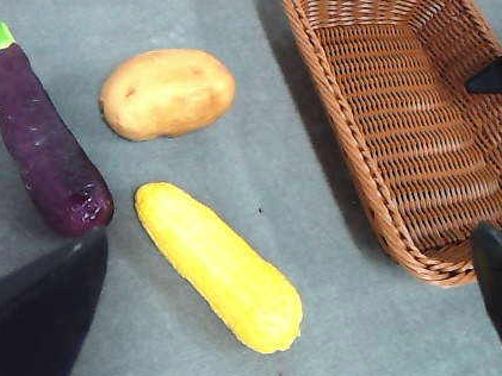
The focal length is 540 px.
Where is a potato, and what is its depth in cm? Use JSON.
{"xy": [169, 92], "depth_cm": 36.6}
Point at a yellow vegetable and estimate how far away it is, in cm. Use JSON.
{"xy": [243, 288], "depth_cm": 31.6}
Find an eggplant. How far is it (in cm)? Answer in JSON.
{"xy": [66, 187], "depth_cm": 31.9}
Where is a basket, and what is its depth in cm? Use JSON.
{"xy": [392, 35], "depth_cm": 53.9}
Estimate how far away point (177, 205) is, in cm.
33.8
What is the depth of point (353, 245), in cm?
40.3
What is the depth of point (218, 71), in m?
0.39
